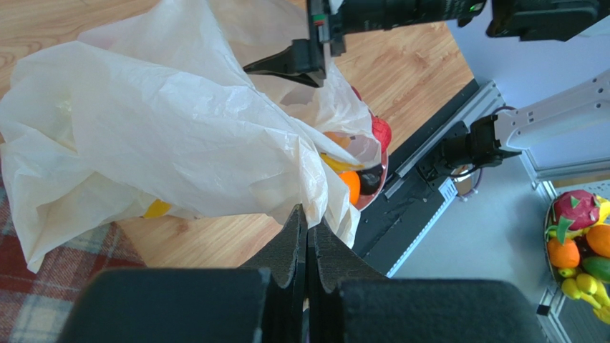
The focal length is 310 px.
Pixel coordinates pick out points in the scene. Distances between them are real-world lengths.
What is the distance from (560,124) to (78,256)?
632mm

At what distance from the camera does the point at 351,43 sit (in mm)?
584

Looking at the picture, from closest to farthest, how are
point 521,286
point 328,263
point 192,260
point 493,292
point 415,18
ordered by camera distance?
point 493,292 < point 328,263 < point 415,18 < point 192,260 < point 521,286

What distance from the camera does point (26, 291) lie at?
296 mm

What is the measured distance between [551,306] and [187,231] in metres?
0.866

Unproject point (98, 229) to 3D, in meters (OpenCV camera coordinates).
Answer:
(-0.228, 0.060, 0.330)

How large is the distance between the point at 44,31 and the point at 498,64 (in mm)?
904

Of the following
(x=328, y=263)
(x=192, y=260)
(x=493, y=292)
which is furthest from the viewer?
(x=192, y=260)

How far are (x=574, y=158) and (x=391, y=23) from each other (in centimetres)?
81.0

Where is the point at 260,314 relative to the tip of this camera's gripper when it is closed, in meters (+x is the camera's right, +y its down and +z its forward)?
(-0.004, -0.003, -0.116)

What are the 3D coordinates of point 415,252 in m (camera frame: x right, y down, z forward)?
(0.198, 0.147, 0.578)

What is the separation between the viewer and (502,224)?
28.63 inches

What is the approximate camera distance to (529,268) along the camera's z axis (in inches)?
29.67

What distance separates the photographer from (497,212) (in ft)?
2.383

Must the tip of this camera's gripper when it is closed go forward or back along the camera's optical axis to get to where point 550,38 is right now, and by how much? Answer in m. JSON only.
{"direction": "forward", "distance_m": 0.076}

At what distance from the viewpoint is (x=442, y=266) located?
1.996 ft

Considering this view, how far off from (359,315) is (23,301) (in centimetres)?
39.8

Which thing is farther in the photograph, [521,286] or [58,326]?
[521,286]

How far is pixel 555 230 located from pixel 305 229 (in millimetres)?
890

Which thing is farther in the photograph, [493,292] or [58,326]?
[58,326]

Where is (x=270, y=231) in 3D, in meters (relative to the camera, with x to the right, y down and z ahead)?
(-0.058, 0.084, 0.451)

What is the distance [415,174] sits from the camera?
2.001ft

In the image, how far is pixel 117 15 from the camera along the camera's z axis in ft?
1.293

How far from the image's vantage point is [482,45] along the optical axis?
772 mm

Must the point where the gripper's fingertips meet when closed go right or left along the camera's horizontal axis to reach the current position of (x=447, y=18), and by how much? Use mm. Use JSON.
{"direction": "right", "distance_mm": 104}

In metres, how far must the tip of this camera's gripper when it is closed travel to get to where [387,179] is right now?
0.457

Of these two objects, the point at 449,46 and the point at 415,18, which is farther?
the point at 449,46
